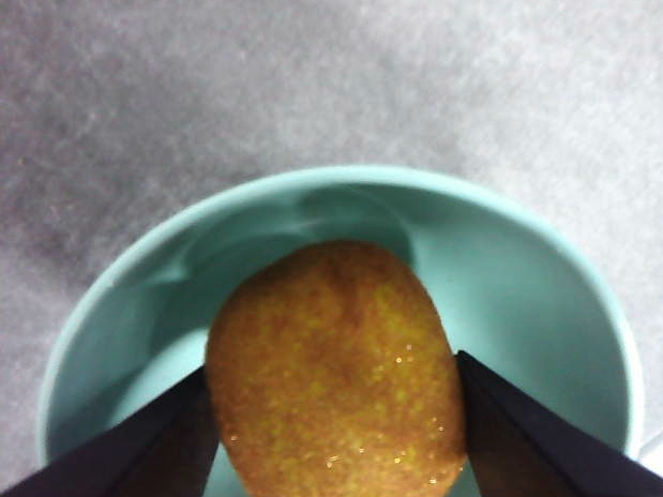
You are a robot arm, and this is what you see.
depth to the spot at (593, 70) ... 135mm
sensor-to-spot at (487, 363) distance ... 126mm
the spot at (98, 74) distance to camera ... 128mm
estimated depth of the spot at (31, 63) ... 127mm
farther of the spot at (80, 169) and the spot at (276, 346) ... the spot at (80, 169)
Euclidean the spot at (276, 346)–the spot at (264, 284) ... 15mm
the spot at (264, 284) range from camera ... 105mm
